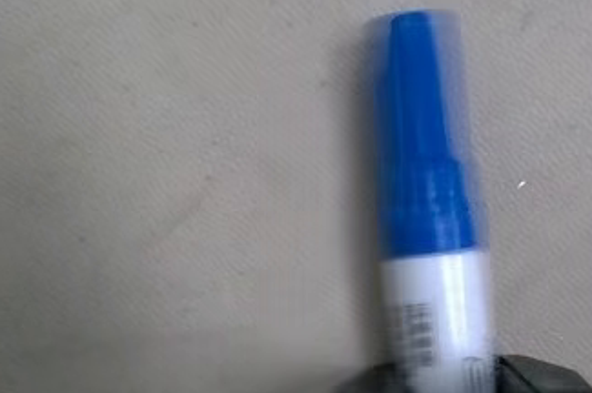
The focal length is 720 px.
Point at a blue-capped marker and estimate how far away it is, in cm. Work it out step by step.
Pixel: (436, 279)
Endpoints: (406, 382), (493, 371)
Size in the image = √((493 - 406)² + (382 - 371)²) = 88 px
Real size ≈ 1.2 cm
Depth = focal length · real size / size in the image = 720 · 1.2 / 88 = 9.8 cm
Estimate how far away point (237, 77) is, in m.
0.107
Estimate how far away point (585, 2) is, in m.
0.109
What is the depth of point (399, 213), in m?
0.100
